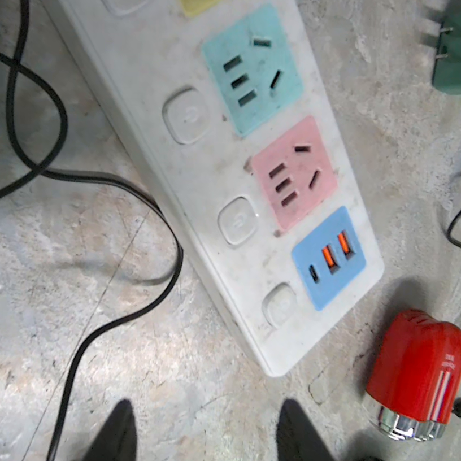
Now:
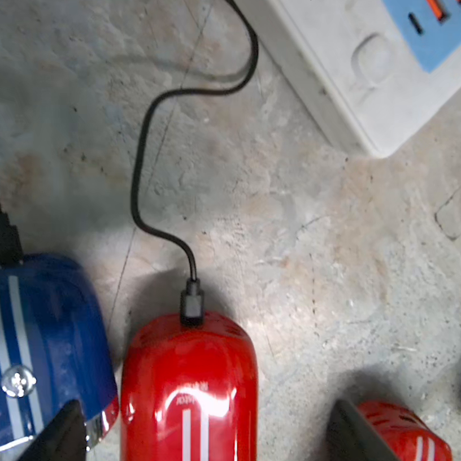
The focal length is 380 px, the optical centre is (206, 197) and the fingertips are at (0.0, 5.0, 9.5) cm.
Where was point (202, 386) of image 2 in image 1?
out of view
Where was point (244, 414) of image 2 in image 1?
out of view
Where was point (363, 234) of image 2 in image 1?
[251, 408]
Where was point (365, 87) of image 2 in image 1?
[269, 327]
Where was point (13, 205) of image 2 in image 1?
out of view
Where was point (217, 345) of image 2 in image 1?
out of view
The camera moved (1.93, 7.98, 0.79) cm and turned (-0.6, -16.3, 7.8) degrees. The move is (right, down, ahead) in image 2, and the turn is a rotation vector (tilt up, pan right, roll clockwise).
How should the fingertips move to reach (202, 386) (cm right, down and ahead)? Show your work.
In image 1: out of view, so can't triangulate
Estimated depth ≈ 14.1 cm
Right of the camera ≈ -0.1 cm
Down from the camera ≈ 6.6 cm
From the fingertips = (right, down, depth) - fingertips = (-0.1, 6.6, 14.1) - (0.0, 5.0, 9.5) = (-0.1, 1.6, 4.6) cm
If I closed now, would that point be between the fingertips? no
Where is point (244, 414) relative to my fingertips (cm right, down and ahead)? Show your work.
In image 1: out of view, so can't triangulate
Estimated depth ≈ 14.7 cm
Right of the camera ≈ 1.5 cm
Down from the camera ≈ 7.9 cm
From the fingertips = (right, down, depth) - fingertips = (1.5, 7.9, 14.7) - (0.0, 5.0, 9.5) = (1.5, 2.9, 5.2) cm
If I closed now, would that point be between the fingertips? no
